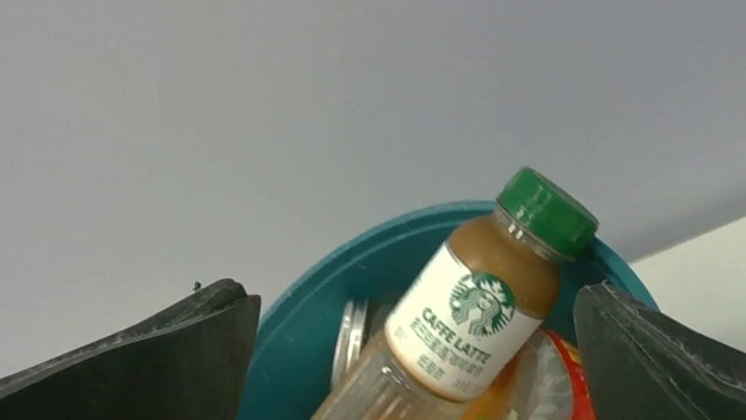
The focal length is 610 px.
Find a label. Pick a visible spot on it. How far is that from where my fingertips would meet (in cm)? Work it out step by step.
Where the fingertips would meet: at (413, 293), depth ≈ 14.9 cm
Label: at (457, 325), depth ≈ 23.9 cm
Forward = object depth - fingertip depth = 23.9 - 14.9 = 9.0 cm
Right of the fingertips ≈ 1.5 cm
Down from the fingertips ≈ 2.4 cm
Straight-line distance = √(forward² + right² + down²) = √(9.0² + 1.5² + 2.4²) = 9.4 cm
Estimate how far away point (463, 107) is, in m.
0.443
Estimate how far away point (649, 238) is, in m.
0.559
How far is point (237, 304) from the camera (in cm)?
13.6
